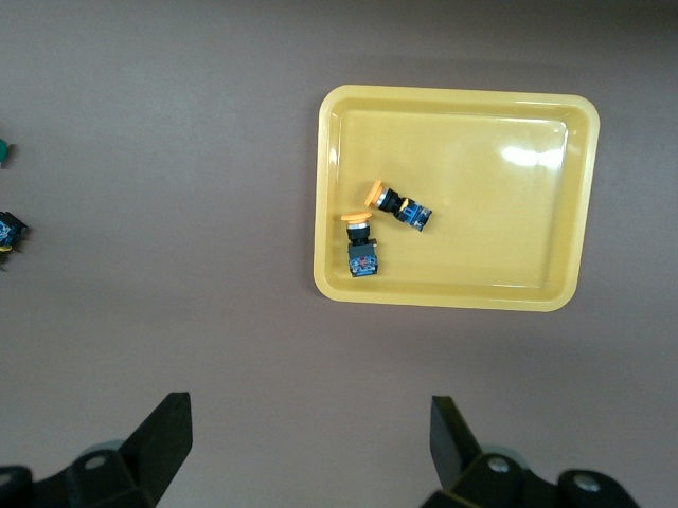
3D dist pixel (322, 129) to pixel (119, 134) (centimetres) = 26.9
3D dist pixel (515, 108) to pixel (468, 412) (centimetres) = 40.9
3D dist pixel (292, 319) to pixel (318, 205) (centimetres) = 16.3
